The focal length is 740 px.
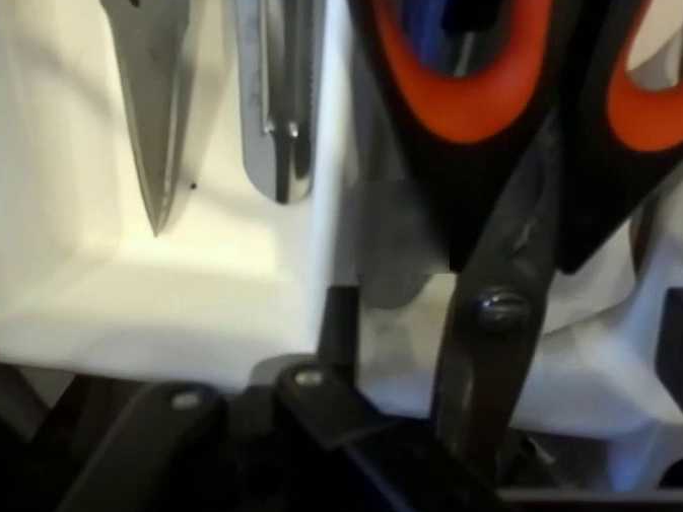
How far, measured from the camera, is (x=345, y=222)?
0.177 m

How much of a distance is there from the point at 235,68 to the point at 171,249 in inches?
2.51

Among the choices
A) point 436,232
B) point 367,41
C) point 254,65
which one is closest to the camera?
point 367,41

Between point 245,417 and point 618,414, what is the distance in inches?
4.89

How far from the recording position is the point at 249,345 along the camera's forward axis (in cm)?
21.6

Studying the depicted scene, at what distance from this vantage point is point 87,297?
0.220 m

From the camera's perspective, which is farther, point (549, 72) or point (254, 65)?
point (254, 65)

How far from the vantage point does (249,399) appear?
0.125 meters

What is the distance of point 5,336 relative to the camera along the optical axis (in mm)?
203

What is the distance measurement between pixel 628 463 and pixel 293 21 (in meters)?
0.147

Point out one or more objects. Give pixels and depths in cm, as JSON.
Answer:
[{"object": "smooth cream divider", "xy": [327, 230], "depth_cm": 17.5}]

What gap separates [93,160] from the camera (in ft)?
0.694

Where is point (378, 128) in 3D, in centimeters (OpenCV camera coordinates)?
(0.8, -2.8, 16.3)

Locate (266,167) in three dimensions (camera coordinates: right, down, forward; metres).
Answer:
(-0.020, -0.024, 0.201)

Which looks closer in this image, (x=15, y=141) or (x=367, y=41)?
(x=367, y=41)

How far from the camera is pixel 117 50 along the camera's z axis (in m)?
0.184

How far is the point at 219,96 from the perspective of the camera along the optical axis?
0.638 feet

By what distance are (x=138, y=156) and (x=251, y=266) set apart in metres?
0.047
